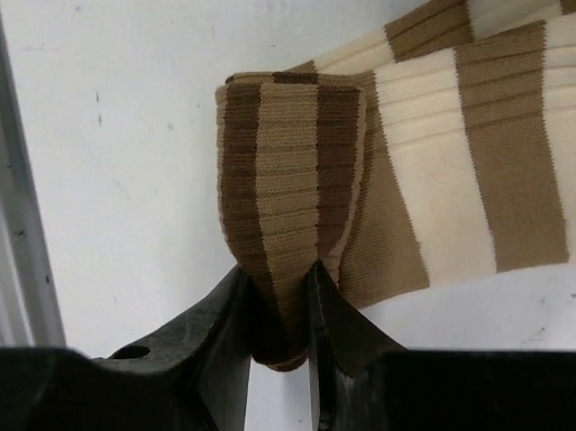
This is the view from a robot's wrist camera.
Range to the surface at [496, 230]?
a: 7 cm
b: 14 cm
Answer: b
The surface at [139, 245] or the surface at [174, 379]: which one is nearer the camera?
a: the surface at [139, 245]
b: the surface at [174, 379]
Answer: b
For this image, determine the depth of the surface at [84, 401].
a: 8 cm
b: 4 cm
c: 16 cm
d: 30 cm
Answer: b
Of the surface at [558, 25] and the surface at [225, 25], is the latter farther from the camera?
a: Yes
b: No
Answer: a
